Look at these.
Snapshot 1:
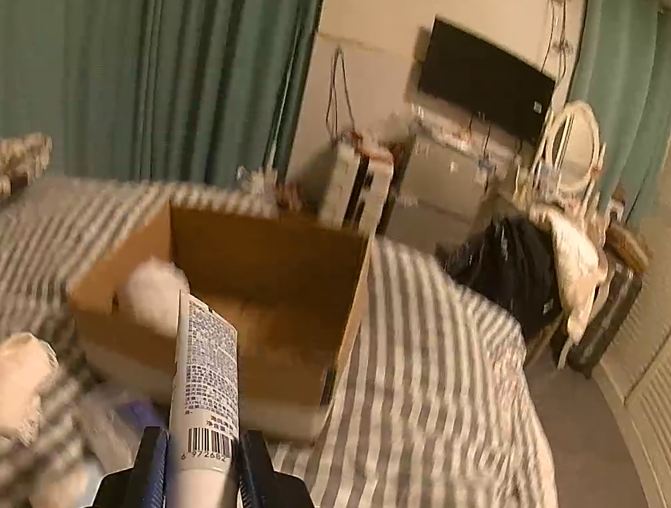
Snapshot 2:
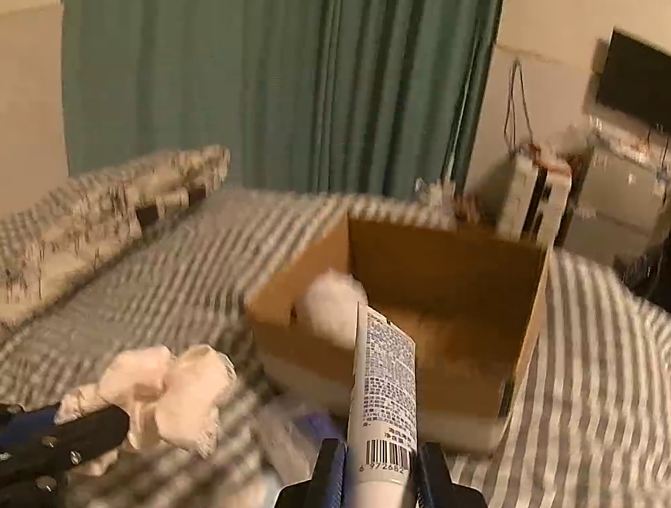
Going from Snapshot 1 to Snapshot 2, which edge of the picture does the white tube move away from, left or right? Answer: left
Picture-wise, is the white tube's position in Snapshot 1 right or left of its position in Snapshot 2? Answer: left
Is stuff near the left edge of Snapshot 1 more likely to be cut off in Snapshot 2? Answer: no
